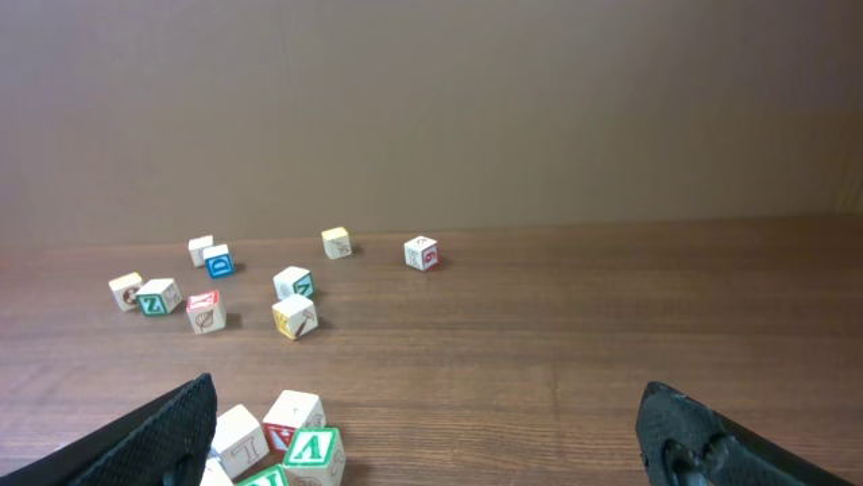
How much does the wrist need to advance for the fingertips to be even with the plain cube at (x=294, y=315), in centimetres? 28.1 cm forward.
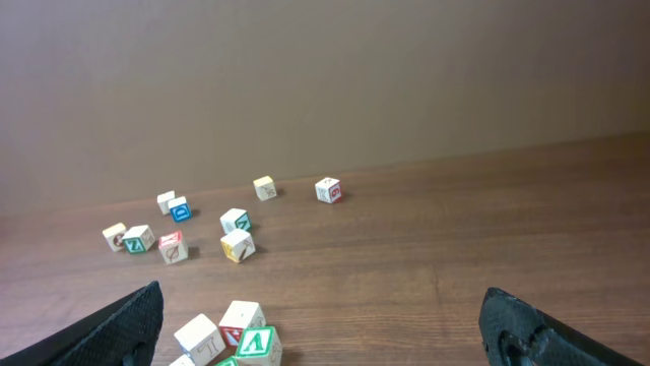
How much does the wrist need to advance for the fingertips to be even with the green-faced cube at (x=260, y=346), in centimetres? 12.1 cm forward.
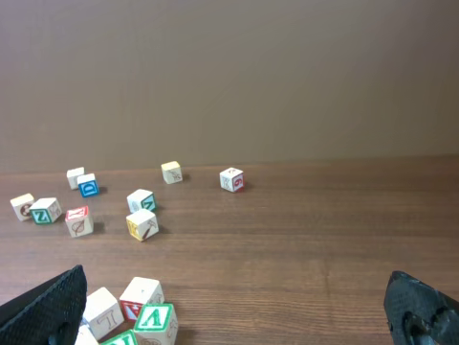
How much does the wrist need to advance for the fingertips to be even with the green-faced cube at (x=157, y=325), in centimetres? 11.7 cm forward.
